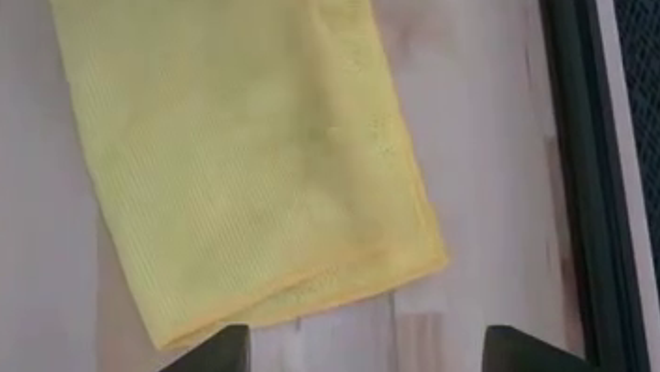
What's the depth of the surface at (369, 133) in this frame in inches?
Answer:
Its depth is about 11.7 inches.
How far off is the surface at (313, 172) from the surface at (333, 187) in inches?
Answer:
Somewhere around 0.5 inches.
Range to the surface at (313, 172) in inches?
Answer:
That's 11.3 inches.
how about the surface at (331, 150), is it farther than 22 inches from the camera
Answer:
No.
